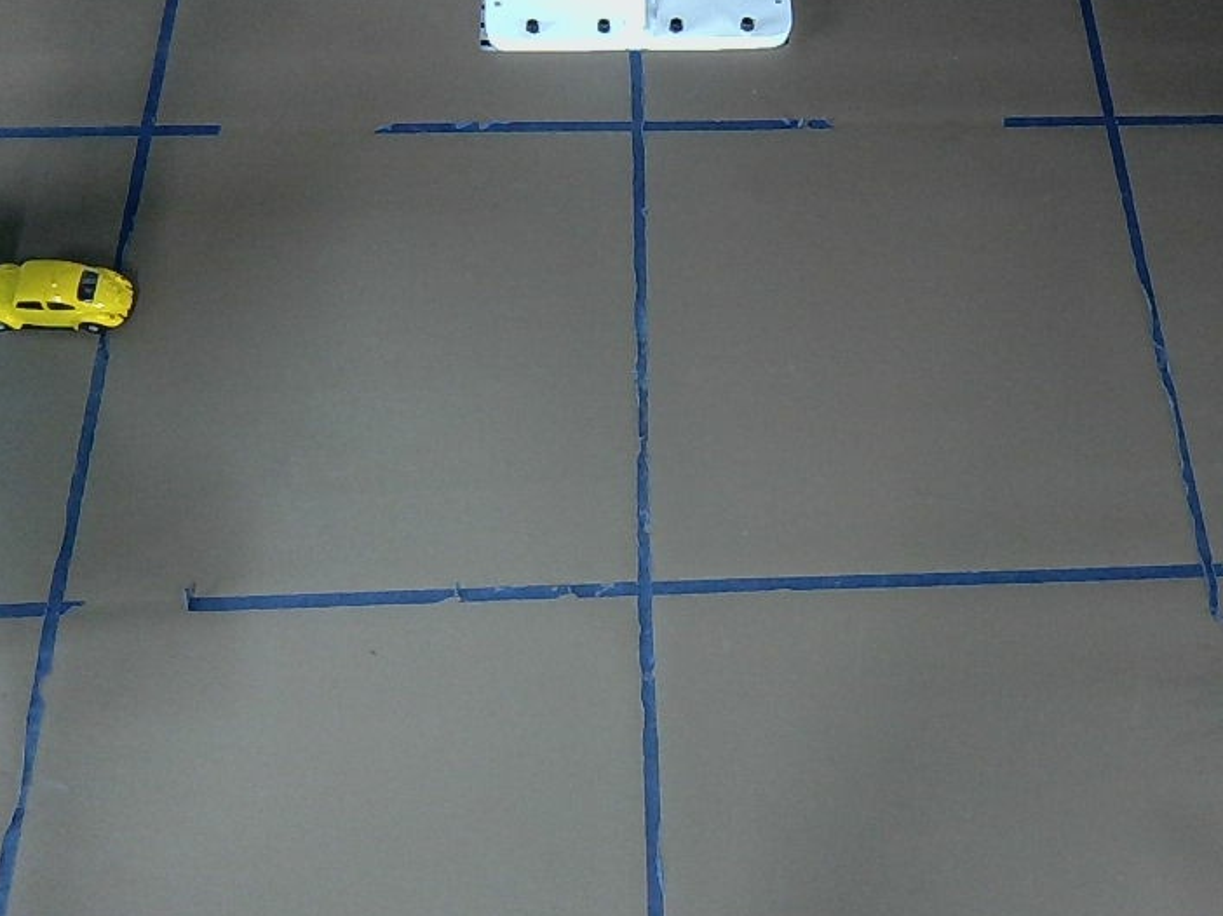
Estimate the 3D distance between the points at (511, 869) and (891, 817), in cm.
24.4
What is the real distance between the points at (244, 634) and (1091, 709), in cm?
57.3
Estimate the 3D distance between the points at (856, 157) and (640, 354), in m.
0.257
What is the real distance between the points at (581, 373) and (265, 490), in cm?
23.9
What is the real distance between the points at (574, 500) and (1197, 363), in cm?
48.7
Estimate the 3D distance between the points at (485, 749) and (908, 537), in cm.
32.5
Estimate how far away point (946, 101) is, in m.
1.020
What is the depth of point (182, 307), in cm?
91.1
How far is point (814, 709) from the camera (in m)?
0.807
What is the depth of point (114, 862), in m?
0.750
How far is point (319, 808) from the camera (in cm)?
76.8
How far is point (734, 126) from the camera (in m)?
1.005
